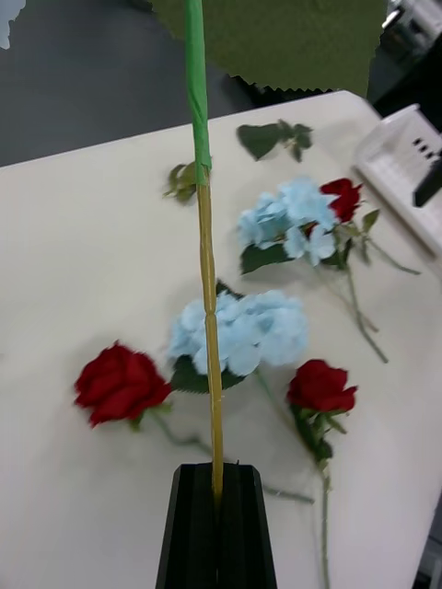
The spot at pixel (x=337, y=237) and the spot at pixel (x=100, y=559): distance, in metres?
Approximately 0.575 metres.
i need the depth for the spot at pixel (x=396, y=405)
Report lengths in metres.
Approximately 0.576 metres.
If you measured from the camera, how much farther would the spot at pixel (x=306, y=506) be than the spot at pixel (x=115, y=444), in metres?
Approximately 0.063 metres.
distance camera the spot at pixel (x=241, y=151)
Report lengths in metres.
Approximately 0.693 metres.
